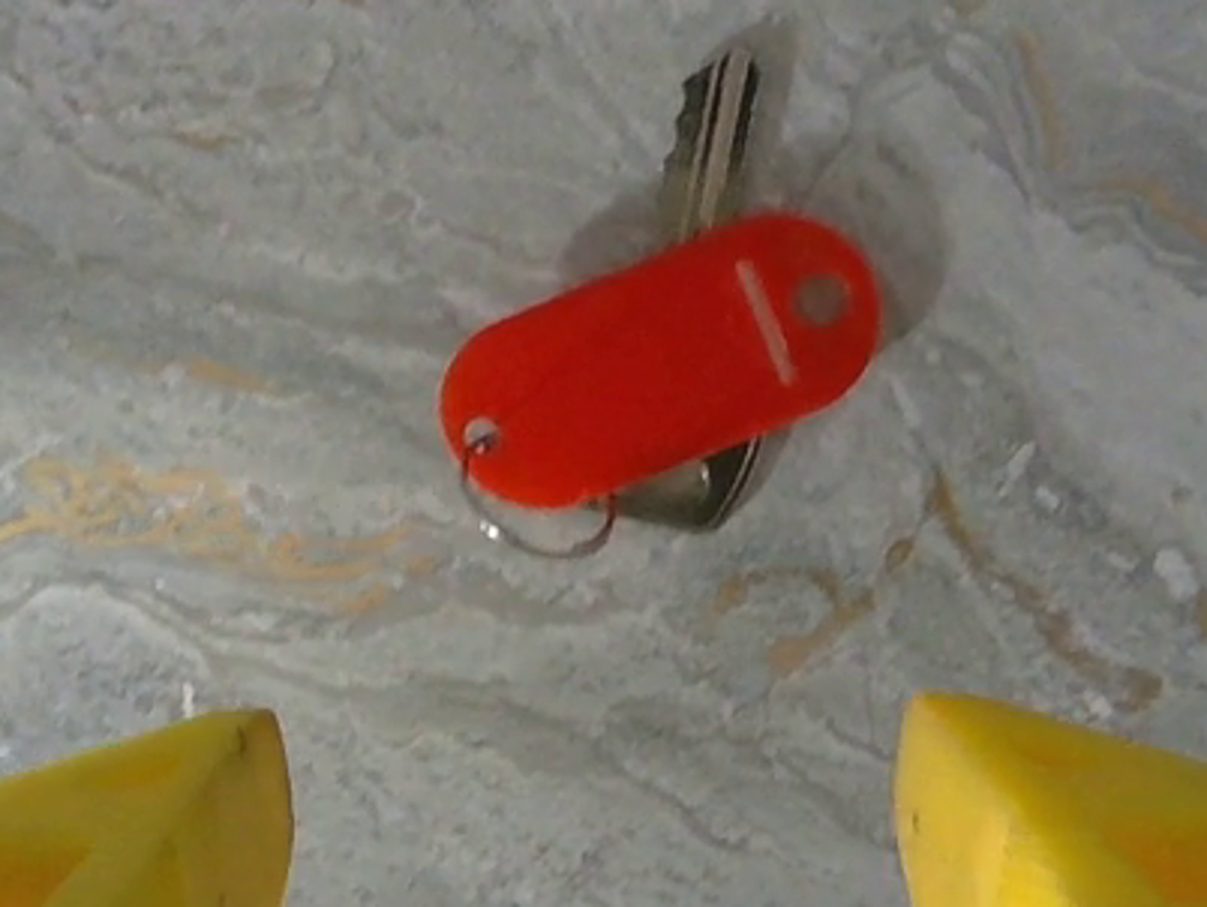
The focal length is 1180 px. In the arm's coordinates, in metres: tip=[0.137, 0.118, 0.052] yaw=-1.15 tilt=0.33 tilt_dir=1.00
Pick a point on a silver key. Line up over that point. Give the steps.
Silver key: pixel (692, 497)
Going straight down, the gripper lands at: (657, 562)
Gap right in the image ≈ 0.004 m
Gap up in the image ≈ 0.009 m
Image right, in the arm's axes = (cos(yaw), sin(yaw)) = (cos(-1.15), sin(-1.15)) = (0.408, -0.913)
Image up, in the arm's axes = (-sin(yaw), cos(yaw)) = (0.913, 0.408)
Move = gap right * image right + gap up * image up = 0.004 * (0.408, -0.913) + 0.009 * (0.913, 0.408) = (0.010, 0.000) m
New position = tip + move = (0.137, 0.118) + (0.010, 0.000) = (0.147, 0.118) m
Length of the move = sqrt(0.010^2 + 0.000^2) = 0.010 m
Lined up already (within 0.02 m)? 0.010 < 0.02, so yes
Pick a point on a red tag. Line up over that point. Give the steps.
Red tag: pixel (653, 367)
Going straight down, the gripper lands at: (657, 562)
Gap right in the image ≈ 0.000 m
Gap up in the image ≈ 0.025 m
Image right, in the arm's axes = (cos(yaw), sin(yaw)) = (cos(-1.15), sin(-1.15)) = (0.408, -0.913)
Image up, in the arm's axes = (-sin(yaw), cos(yaw)) = (0.913, 0.408)
Move = gap right * image right + gap up * image up = 0.000 * (0.408, -0.913) + 0.025 * (0.913, 0.408) = (0.023, 0.010) m
New position = tip + move = (0.137, 0.118) + (0.023, 0.010) = (0.160, 0.128) m
Length of the move = sqrt(0.023^2 + 0.010^2) = 0.025 m
Lined up already (within 0.02 m)? 0.025 >= 0.02, so no
